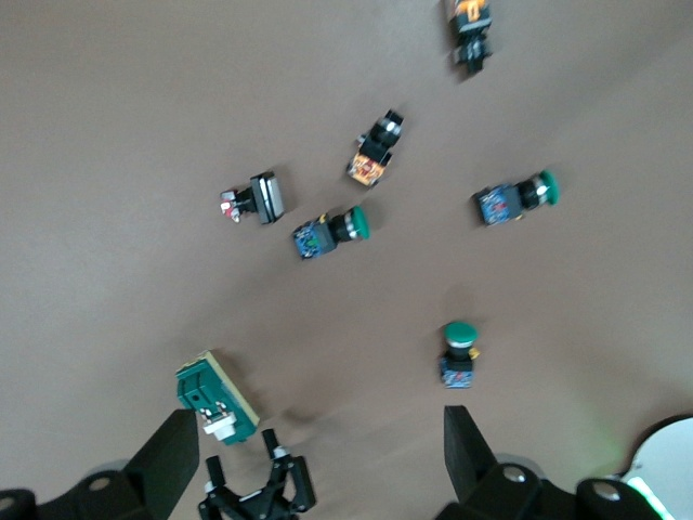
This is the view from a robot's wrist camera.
How long is the switch at pixel (217, 398) in reality (centimeters)?
12.0

How far does the switch at pixel (217, 398) lie from the point of view of this shot (centimeters)?
49.9

gripper aperture needed for the switch at pixel (217, 398) (centimeters)?
5.1

